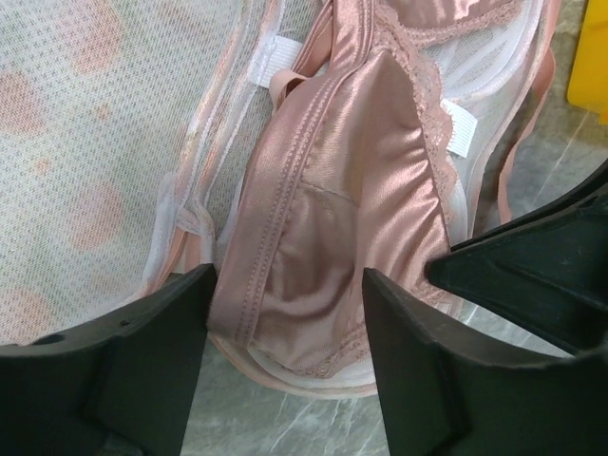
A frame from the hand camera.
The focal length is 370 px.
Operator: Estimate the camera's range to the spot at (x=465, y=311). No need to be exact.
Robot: 0.28 m
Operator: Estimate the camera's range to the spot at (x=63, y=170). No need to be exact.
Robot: 0.15 m
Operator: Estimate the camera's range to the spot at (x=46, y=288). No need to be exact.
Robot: 0.15 m
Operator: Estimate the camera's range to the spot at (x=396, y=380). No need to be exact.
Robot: 0.10 m
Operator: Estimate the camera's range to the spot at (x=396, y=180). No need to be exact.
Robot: 0.18 m
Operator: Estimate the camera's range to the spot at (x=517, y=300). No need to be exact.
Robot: 0.17 m
